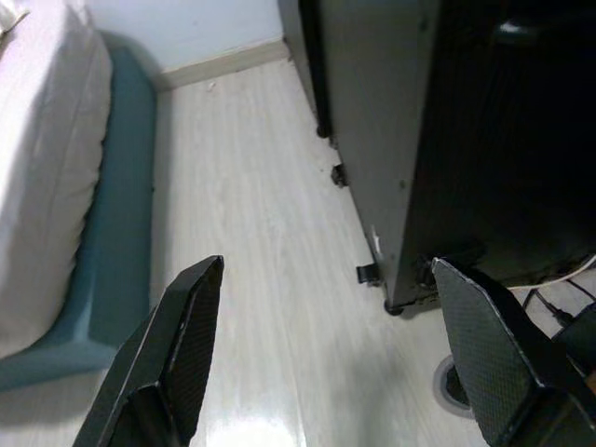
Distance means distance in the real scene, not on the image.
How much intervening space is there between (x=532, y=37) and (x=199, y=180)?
92.8 centimetres

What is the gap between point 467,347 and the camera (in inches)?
3.59

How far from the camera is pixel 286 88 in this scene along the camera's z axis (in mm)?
1194

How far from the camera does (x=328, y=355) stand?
0.732 m

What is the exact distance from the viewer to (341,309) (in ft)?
2.547

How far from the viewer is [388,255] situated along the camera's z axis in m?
0.561

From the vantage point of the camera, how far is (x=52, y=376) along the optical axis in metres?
0.804

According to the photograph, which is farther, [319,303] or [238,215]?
[238,215]

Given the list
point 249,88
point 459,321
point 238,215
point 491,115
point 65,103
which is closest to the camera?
point 459,321

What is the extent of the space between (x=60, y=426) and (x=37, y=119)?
1.973 feet

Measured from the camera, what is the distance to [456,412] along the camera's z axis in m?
0.634

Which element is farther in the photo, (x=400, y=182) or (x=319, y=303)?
(x=319, y=303)

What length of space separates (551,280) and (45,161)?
93.9cm

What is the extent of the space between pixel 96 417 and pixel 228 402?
734 mm

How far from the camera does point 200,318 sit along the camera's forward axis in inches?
3.34

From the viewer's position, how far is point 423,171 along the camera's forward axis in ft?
1.085

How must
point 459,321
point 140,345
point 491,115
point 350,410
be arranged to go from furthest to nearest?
point 350,410
point 491,115
point 459,321
point 140,345

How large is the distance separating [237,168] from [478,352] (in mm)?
1002

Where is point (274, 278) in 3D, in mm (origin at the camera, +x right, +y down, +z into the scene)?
(-50, 130, 845)

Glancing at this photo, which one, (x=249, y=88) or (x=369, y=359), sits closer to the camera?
(x=369, y=359)

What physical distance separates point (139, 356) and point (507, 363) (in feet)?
0.230

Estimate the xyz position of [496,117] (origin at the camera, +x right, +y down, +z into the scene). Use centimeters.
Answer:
(14.8, -7.6, 28.2)

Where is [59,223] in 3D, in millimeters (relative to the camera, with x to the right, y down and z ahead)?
(-433, 7, 697)
